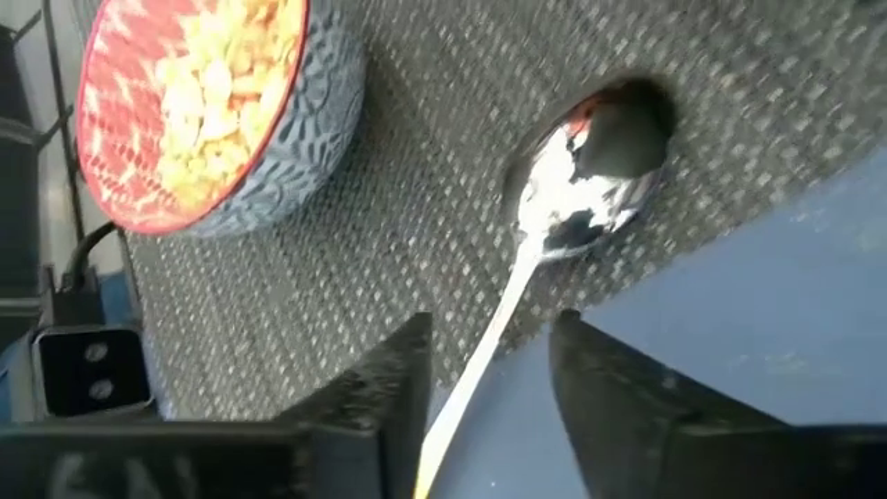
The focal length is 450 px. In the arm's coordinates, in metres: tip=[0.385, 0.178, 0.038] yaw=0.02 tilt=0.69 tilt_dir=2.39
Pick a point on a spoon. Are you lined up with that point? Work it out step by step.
Spoon: pixel (582, 196)
Going straight down, the gripper lands at: (532, 321)
Error right in the picture: about 0.020 m
Error up in the picture: about 0.034 m
Picture right, in the arm's axes = (cos(yaw), sin(yaw)) = (cos(0.02), sin(0.02)) = (1.000, 0.020)
Picture up, in the arm's axes = (-sin(yaw), cos(yaw)) = (-0.020, 1.000)
Move = error right * picture right + error up * picture up = 0.020 * (1.000, 0.020) + 0.034 * (-0.020, 1.000) = (0.019, 0.034) m
Goal = tip + move = (0.385, 0.178) + (0.019, 0.034) = (0.404, 0.212) m
Distance to move = sqrt(0.019^2 + 0.034^2) = 0.039 m
Lined up (within 0.02 m)? 0.039 >= 0.02, so no
